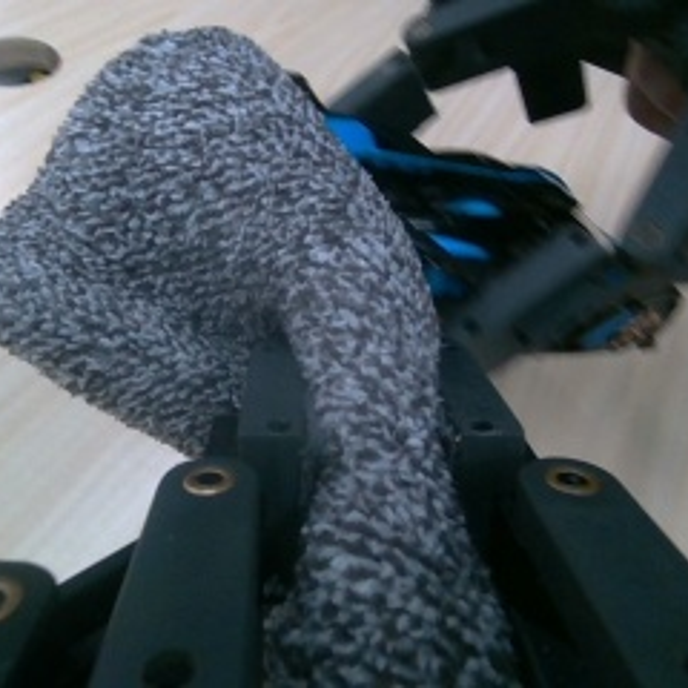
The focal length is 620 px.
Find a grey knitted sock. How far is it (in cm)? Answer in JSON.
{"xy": [233, 288], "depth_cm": 9.6}
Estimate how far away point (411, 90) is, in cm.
16.8
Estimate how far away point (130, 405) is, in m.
0.10
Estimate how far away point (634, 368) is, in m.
0.27
